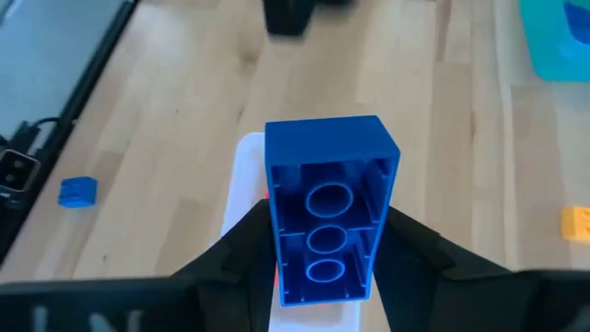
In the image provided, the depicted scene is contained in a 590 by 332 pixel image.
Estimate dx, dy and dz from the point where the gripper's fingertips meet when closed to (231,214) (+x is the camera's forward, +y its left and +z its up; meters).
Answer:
(0.189, 0.074, -0.029)

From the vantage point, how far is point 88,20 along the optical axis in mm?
470

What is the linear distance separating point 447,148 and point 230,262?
1.152 feet

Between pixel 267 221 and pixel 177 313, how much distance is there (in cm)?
5.0

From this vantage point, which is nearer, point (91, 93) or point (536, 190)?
point (536, 190)

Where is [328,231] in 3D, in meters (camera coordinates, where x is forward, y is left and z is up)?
(0.091, -0.010, -0.020)

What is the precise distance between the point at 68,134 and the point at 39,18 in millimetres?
186

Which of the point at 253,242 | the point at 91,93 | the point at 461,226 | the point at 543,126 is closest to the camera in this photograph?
the point at 253,242

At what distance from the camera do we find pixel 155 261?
338mm

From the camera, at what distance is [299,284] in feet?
0.348

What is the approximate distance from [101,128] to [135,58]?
0.121 m

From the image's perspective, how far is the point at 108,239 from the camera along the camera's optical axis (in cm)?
35.2

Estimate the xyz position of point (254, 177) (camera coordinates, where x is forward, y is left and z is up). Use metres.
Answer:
(0.356, 0.048, -0.014)

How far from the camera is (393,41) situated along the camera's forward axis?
41.9 centimetres

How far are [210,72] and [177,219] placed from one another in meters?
0.212

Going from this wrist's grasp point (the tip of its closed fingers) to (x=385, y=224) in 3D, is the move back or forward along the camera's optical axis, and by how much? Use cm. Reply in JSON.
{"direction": "back", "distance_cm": 2.4}

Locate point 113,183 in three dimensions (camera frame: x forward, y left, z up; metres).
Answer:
(0.378, 0.230, -0.023)

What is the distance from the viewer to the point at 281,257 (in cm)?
9.2

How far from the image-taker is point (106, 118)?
417 mm

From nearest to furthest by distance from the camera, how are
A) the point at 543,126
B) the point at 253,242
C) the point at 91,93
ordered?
the point at 253,242, the point at 543,126, the point at 91,93

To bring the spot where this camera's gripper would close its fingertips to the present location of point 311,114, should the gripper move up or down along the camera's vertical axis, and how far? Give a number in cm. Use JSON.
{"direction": "up", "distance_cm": 8.4}

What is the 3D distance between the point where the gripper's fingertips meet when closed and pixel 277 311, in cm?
23.8

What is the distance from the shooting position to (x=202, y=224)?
1.144 ft

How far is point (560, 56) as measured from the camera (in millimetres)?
335

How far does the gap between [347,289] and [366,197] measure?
1.50 inches

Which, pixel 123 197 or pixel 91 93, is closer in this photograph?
pixel 123 197
